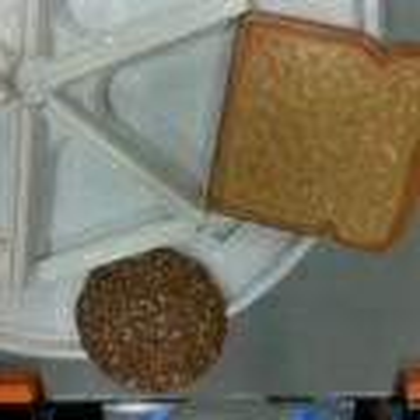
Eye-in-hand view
Q: Width of the dark-brown patty @ (152, 316) please. Use centimeters. Digits only.
A: 7.1
Q: Depth estimate for the bread slice @ (316, 131), please. Use centimeters. Digits only.
A: 20.6
Q: What's the as-the-crow-flies distance from the white divided round tray @ (131, 96) to the bread slice @ (316, 131) in centimeters? Digits only.
A: 7.8
